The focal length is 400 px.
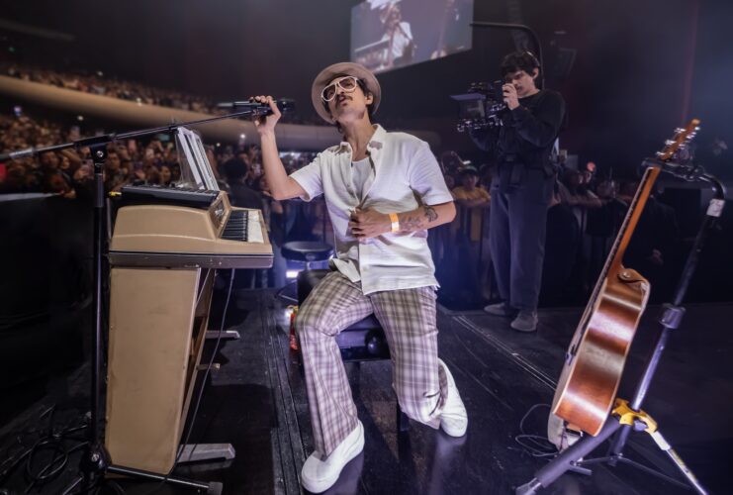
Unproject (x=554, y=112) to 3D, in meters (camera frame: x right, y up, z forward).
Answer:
(1.64, 1.17, 3.47)

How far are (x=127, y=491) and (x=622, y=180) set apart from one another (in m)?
7.44

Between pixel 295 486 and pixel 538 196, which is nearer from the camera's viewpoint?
pixel 295 486

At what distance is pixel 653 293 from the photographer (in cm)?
502

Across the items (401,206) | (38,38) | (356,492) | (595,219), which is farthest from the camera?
(38,38)

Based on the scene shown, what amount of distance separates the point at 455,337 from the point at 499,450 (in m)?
1.52

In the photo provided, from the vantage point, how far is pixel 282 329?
381 centimetres

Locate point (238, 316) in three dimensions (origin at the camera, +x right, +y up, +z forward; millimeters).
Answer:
(-1317, -710, 4121)

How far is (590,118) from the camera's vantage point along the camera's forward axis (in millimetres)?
7406

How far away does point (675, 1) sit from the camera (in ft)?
18.9

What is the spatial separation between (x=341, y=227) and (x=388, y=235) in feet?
0.92

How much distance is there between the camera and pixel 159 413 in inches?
67.1

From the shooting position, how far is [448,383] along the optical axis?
2166 millimetres

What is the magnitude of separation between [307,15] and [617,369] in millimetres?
12071

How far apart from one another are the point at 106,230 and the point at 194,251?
104 centimetres

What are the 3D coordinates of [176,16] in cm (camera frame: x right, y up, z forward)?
(-493, 599, 1036)

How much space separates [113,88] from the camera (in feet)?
34.8

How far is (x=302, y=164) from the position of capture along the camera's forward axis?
27.0ft

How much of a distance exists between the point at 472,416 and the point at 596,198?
4.46 meters

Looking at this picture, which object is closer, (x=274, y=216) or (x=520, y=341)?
(x=520, y=341)

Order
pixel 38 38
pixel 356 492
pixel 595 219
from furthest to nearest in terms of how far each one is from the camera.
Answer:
1. pixel 38 38
2. pixel 595 219
3. pixel 356 492

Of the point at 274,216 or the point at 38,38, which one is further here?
the point at 38,38

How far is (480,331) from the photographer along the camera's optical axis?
3709mm
